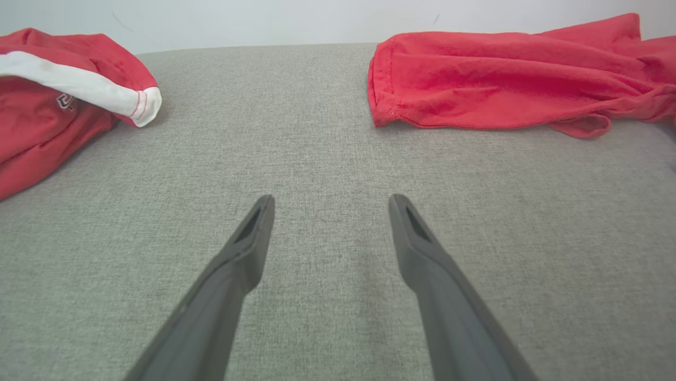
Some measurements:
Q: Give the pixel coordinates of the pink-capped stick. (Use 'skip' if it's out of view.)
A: skip
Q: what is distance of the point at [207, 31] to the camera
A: roughly 20.9 inches
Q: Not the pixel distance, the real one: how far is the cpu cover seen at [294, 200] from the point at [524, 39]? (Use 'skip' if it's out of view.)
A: skip
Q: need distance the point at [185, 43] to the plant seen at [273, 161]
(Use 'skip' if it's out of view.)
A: skip
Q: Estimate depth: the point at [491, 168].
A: roughly 7.8 inches
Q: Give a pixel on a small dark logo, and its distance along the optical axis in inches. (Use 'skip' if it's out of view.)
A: [66, 102], 7.5 inches
